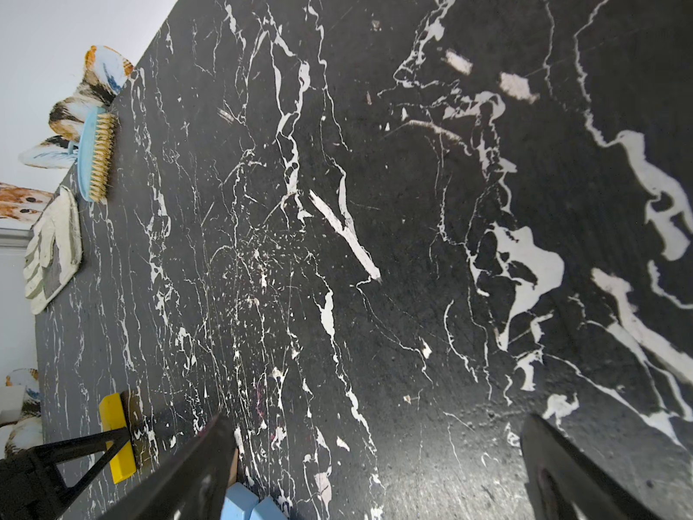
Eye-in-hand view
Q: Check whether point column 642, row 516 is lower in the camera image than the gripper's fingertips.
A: yes
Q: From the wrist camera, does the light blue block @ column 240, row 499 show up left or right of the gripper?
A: left
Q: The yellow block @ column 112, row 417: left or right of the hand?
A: left
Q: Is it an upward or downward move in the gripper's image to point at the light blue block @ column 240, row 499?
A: down
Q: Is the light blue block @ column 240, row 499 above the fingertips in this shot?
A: no
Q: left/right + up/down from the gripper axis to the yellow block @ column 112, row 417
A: 31.1 cm to the left, then 21.2 cm down
